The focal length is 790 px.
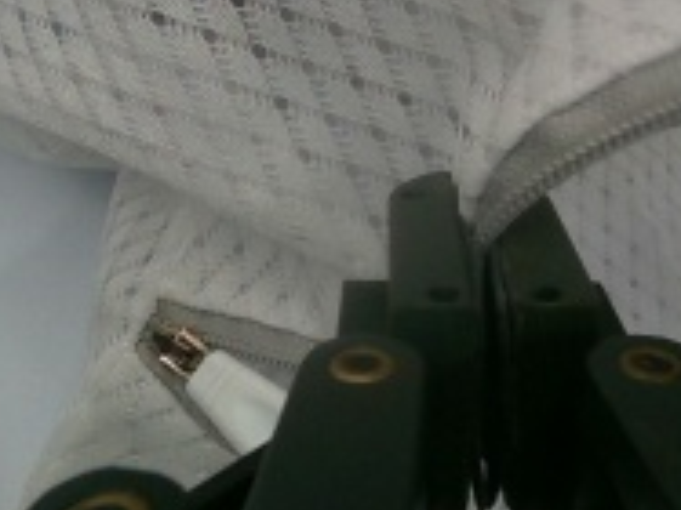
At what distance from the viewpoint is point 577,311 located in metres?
0.075

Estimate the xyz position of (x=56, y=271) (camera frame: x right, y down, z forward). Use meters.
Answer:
(-0.056, 0.003, 0.160)

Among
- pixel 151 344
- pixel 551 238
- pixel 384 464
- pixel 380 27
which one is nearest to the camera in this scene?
pixel 384 464

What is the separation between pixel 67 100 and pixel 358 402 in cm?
7.6

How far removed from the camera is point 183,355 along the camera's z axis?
0.137m

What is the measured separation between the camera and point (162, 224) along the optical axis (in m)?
0.150

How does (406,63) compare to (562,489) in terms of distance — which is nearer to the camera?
(562,489)

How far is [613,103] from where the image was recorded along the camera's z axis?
0.295 ft

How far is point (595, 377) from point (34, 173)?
0.134 m

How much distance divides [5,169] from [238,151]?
73 millimetres

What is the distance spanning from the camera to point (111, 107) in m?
0.118

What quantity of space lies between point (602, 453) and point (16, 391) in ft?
0.395

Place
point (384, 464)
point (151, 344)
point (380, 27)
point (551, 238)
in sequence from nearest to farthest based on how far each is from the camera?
point (384, 464)
point (551, 238)
point (380, 27)
point (151, 344)

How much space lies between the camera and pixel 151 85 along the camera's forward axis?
0.375ft

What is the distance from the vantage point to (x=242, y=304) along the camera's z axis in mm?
143

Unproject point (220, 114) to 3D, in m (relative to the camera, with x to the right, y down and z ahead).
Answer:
(-0.017, -0.021, 0.115)

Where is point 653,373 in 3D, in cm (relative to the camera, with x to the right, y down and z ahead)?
(2.7, 1.0, 6.8)

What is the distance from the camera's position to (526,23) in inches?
4.10

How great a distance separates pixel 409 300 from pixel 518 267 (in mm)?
13

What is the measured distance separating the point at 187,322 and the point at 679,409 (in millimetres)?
95

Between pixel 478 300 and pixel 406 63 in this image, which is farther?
pixel 406 63

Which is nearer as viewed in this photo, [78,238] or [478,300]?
[478,300]

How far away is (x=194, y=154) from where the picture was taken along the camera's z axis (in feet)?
0.389
